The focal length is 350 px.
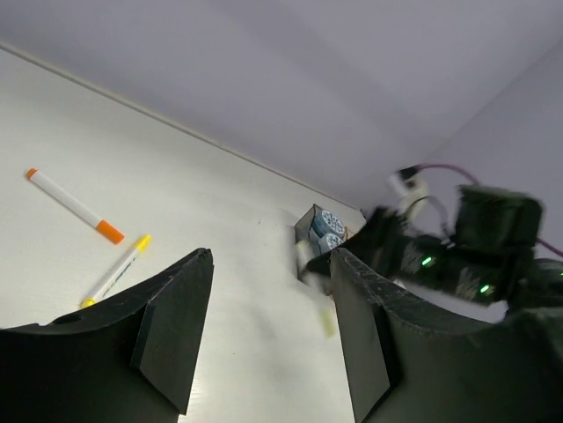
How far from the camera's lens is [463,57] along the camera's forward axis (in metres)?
0.771

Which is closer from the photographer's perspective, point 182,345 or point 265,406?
point 182,345

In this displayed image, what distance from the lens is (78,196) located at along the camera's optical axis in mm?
398

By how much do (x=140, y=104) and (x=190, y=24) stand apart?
0.573 ft

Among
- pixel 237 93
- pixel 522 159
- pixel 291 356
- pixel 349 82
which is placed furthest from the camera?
pixel 522 159

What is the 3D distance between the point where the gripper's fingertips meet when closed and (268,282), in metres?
0.387

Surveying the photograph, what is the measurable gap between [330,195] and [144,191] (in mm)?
606

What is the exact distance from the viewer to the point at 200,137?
70.4 cm

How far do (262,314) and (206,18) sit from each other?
48.4 cm

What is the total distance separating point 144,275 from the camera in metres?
0.388

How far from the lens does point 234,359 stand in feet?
1.292

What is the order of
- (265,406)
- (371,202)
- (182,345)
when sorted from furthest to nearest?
(371,202)
(265,406)
(182,345)

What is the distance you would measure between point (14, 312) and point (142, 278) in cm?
12.2

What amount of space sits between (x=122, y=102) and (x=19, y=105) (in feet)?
0.629

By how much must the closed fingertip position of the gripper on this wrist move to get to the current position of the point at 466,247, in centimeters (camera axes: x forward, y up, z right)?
(18.5, -1.4, 18.4)

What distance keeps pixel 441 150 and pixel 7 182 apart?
95.8 cm

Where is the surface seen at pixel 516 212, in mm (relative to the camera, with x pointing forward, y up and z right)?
(304, 3, 208)

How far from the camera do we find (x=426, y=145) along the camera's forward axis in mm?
949

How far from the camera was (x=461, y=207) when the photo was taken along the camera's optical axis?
33.4 cm

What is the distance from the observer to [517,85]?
2.783 ft

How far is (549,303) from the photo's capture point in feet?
0.967

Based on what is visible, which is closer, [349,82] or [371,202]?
[349,82]

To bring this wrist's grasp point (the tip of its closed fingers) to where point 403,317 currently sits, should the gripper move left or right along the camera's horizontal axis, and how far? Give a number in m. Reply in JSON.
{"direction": "right", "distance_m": 0.031}

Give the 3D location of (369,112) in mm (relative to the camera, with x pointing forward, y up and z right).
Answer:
(814, 247, 204)

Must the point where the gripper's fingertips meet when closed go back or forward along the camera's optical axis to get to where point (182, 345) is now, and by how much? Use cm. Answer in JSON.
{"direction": "back", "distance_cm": 4.3}

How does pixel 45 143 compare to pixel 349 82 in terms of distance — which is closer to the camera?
pixel 45 143

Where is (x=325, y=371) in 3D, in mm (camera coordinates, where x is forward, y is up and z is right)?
(481, -217, 59)
